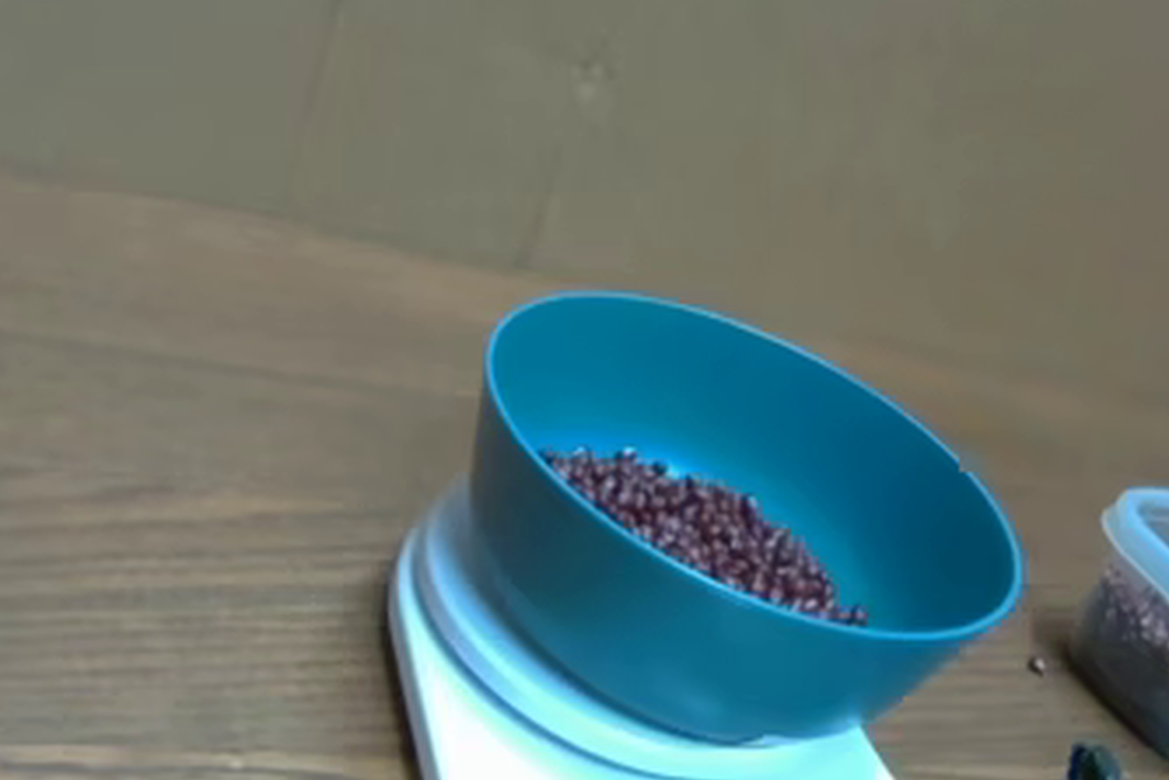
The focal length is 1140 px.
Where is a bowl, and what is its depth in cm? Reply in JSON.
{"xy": [624, 372], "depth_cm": 40.7}
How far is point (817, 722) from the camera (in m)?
0.301
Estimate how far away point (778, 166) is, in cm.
69.5
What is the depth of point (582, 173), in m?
0.662
